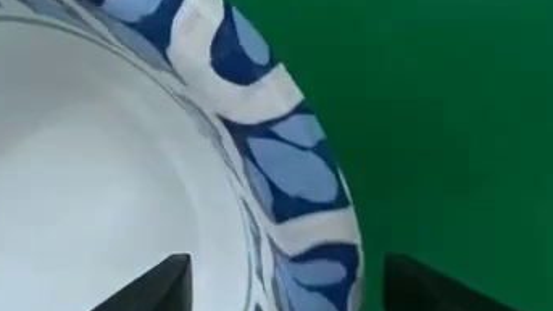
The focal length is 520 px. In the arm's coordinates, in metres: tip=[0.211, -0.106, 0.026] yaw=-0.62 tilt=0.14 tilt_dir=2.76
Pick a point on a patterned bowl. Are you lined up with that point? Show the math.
Patterned bowl: at (20, 123)
Spot straight below the gripper: (289, 277)
Offset right in the image ≈ -0.077 m
Offset up in the image ≈ 0.021 m
Image right, in the arm's axes = (cos(yaw), sin(yaw)) = (cos(-0.62), sin(-0.62)) = (0.814, -0.581)
Image up, in the arm's axes = (-sin(yaw), cos(yaw)) = (0.581, 0.814)
Move = offset right × image right + offset up × image up = -0.077 × (0.814, -0.581) + 0.021 × (0.581, 0.814) = (-0.050, 0.062) m
Goal = tip + move = (0.211, -0.106) + (-0.050, 0.062) = (0.161, -0.044) m
Length of the move = √((-0.050)² + 0.062²) = 0.080 m
Lined up (within 0.02 m)? 0.080 ≥ 0.02, so no
